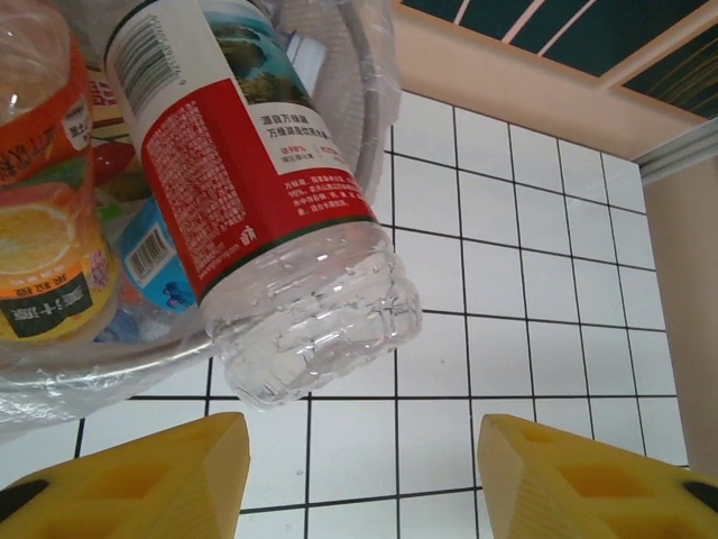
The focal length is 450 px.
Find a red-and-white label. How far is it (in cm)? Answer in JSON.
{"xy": [248, 179], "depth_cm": 12.0}
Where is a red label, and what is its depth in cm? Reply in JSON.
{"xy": [228, 207], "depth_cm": 12.0}
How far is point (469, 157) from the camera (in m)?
0.617
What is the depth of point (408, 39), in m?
0.525
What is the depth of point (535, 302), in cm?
60.5
